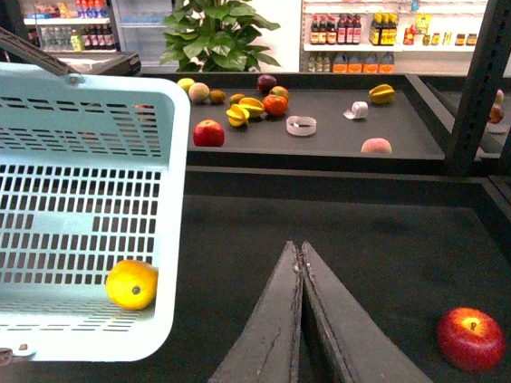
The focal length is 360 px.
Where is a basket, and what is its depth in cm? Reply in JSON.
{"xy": [79, 157], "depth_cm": 55.4}
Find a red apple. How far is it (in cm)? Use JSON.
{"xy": [471, 338], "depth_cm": 47.2}
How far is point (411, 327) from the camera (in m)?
0.55
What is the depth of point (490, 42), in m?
0.67
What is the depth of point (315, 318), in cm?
7.5
